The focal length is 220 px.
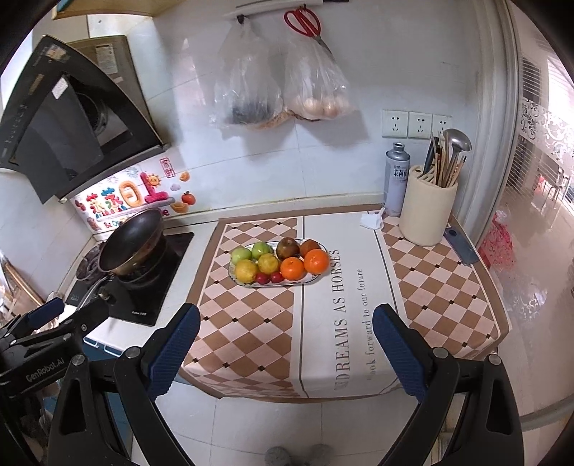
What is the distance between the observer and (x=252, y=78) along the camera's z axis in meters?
0.41

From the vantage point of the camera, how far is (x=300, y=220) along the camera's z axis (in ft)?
2.48

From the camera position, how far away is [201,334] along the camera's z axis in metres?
0.50

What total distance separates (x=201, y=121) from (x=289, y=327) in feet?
2.10

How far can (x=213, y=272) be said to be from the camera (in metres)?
0.65

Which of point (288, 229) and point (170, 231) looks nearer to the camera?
point (288, 229)

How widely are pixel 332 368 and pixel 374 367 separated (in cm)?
9.0

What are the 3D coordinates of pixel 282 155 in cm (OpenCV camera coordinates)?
(-0.9, -27.8, 66.0)

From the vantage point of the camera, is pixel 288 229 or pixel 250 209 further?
pixel 250 209

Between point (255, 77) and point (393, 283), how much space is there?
2.001 ft

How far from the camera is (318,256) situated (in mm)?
527

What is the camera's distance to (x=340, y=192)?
746 millimetres

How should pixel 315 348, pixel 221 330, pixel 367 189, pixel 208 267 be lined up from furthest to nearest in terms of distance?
pixel 367 189
pixel 208 267
pixel 221 330
pixel 315 348

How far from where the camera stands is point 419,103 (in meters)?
0.48

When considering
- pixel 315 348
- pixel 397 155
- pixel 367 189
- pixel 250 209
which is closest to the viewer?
pixel 315 348

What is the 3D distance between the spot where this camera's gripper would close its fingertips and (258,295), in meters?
0.45

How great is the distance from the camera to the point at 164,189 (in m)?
0.76

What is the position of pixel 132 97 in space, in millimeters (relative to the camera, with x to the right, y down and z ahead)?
(-456, -437, 430)

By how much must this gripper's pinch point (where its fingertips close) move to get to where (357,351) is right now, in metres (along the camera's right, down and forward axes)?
(0.151, 0.191, 0.283)

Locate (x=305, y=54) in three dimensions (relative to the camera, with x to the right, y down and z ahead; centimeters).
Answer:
(4.9, -44.9, 38.1)

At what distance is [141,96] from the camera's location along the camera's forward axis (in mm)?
475

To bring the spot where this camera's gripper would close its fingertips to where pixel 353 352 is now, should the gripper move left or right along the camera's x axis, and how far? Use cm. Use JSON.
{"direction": "right", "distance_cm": 14.2}

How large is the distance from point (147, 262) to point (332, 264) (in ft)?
1.87

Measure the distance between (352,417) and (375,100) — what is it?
1.34 metres

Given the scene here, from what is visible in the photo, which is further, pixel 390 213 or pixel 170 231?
pixel 170 231

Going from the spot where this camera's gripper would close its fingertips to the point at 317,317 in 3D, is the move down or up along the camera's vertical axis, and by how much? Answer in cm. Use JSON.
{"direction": "down", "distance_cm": 13.5}

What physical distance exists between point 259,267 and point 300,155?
0.37 metres
